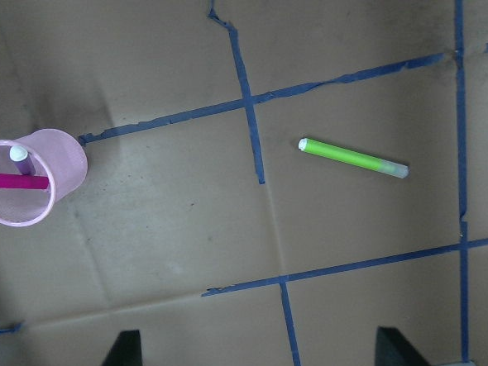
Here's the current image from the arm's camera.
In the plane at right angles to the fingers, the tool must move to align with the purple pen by twenty-two centimetres left and eight centimetres up.
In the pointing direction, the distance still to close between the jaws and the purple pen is twenty-three centimetres.
